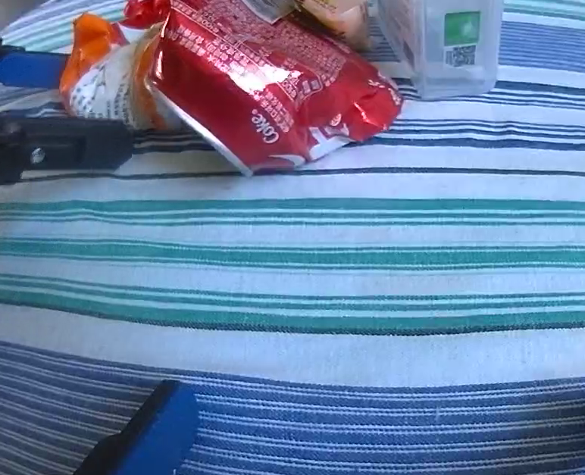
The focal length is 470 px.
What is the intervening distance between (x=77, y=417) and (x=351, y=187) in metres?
0.105

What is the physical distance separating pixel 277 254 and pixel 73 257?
6.7 centimetres

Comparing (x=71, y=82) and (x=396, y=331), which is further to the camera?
(x=71, y=82)

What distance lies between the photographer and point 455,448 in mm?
91

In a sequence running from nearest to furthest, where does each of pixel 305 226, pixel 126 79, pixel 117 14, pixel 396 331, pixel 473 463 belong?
1. pixel 473 463
2. pixel 396 331
3. pixel 305 226
4. pixel 126 79
5. pixel 117 14

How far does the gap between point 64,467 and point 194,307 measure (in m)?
0.056

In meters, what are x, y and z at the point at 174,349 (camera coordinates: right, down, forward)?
(-0.031, 0.028, 0.115)

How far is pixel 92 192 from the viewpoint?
6.25 inches

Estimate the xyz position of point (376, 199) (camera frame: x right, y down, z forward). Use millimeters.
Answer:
(26, -12, 143)

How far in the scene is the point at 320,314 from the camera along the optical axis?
0.117 meters

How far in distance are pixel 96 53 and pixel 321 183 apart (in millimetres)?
126

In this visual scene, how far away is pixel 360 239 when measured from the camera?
0.437ft

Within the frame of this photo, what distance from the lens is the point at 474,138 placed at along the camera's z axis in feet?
0.502

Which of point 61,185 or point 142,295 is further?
point 61,185

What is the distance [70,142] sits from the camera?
0.141 metres

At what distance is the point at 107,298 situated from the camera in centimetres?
12.7

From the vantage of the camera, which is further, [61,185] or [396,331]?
[61,185]

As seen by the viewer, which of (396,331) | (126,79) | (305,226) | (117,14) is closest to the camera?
(396,331)

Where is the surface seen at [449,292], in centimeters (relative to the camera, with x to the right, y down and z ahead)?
(4.1, 1.5, 11.8)

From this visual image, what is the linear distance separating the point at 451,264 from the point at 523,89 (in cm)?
9.3

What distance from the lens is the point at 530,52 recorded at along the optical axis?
0.591 feet

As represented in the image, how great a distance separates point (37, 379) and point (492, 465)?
0.388 ft

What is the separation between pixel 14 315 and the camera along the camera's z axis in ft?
0.417
